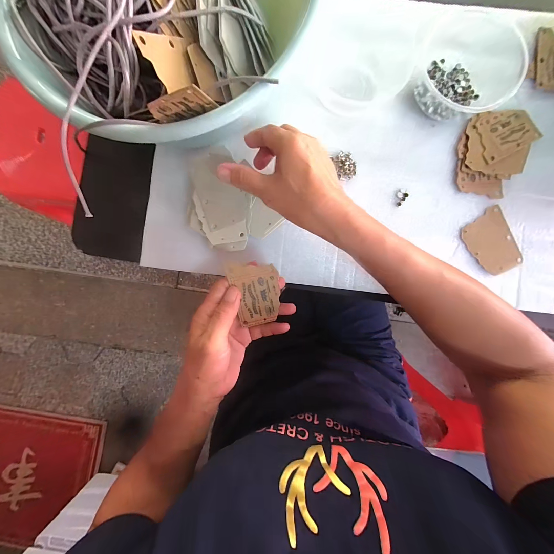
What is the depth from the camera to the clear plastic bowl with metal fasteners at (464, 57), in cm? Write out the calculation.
Edge pixels: (416, 64), (528, 64)
Physical size across the line of sight ≈ 13.2 cm
Size in the image = 528 - 416 = 112 px
Focal length ≈ 240 px
Distance from the camera = focal length * physical size / size in the image = 240 * 13.2 / 112 = 28.3 cm
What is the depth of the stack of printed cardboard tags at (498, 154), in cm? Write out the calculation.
Edge pixels: (497, 110), (497, 199)
Physical size across the line of sight ≈ 10.9 cm
Size in the image = 199 - 110 = 89 px
Distance from the camera = focal length * physical size / size in the image = 240 * 10.9 / 89 = 29.4 cm
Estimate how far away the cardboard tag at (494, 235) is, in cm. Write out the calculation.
Edge pixels: (486, 208), (514, 268)
Physical size across the line of sight ≈ 8.1 cm
Size in the image = sqrt((514 - 486)^2 + (268 - 208)^2) = 66 px
Distance from the camera = focal length * physical size / size in the image = 240 * 8.1 / 66 = 29.5 cm
